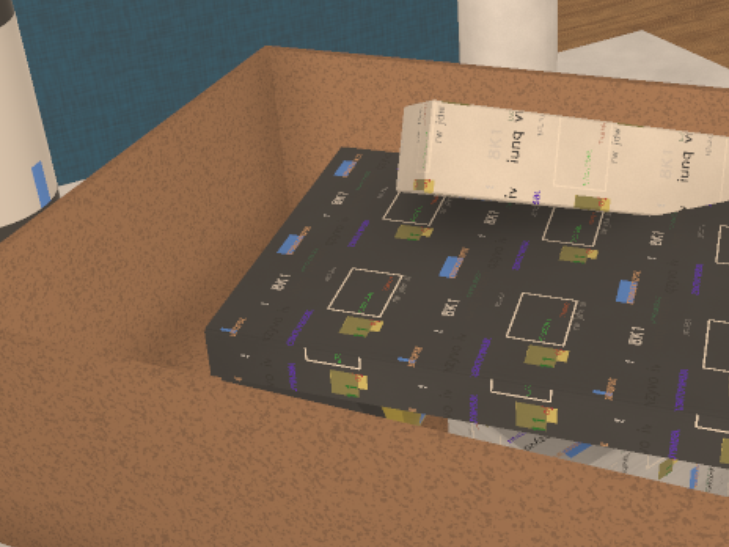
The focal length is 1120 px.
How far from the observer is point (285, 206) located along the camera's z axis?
28.23 inches

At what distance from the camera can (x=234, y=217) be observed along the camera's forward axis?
0.661 meters

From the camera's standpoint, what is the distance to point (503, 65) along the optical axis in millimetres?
679

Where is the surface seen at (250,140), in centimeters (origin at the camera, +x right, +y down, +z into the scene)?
(-6.8, -7.9, 66.3)

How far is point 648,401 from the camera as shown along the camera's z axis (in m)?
0.386

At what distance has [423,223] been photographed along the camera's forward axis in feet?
1.616

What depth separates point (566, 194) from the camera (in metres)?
0.478

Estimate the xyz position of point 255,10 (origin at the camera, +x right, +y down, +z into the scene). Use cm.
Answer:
(-10.7, -25.7, 108.4)

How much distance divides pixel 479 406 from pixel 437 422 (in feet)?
0.451

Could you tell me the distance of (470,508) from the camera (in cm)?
36.6

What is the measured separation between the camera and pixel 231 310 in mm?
444

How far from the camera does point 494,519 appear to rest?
0.365m

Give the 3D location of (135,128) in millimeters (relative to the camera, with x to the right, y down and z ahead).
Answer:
(-223, -142, 1087)

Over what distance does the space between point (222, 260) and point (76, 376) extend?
0.798ft
